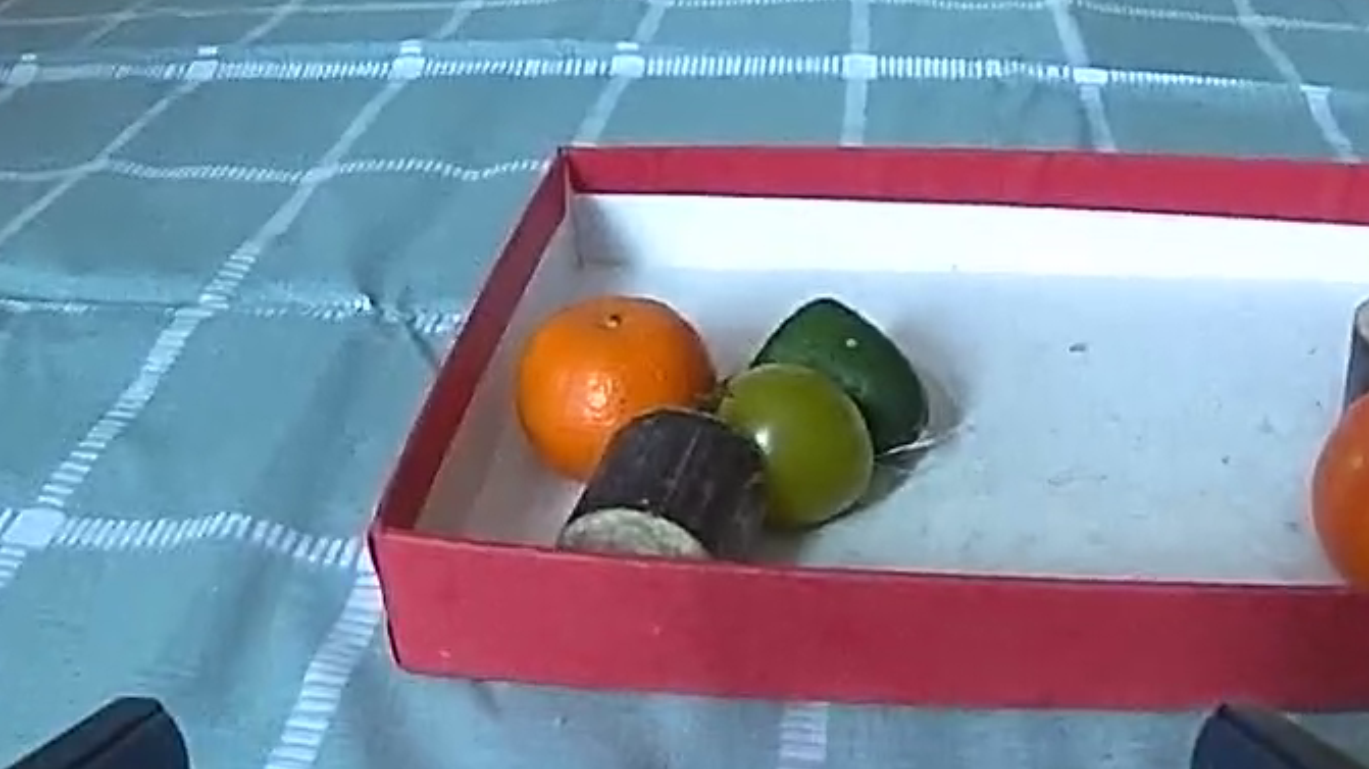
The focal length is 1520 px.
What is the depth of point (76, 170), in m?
0.523
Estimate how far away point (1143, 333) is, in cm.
38.7
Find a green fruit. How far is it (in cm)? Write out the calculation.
Pixel: (794, 419)
Edges: (766, 366), (839, 512)
Size in pixels = sqrt((839 - 766)**2 + (512 - 366)**2) = 163 px
Actual size ~ 3.3 cm
Depth = focal length * actual size / size in pixels = 1520 * 3.3 / 163 = 30.8 cm
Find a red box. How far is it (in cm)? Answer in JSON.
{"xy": [1202, 290], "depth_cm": 40.6}
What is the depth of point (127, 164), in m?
0.522
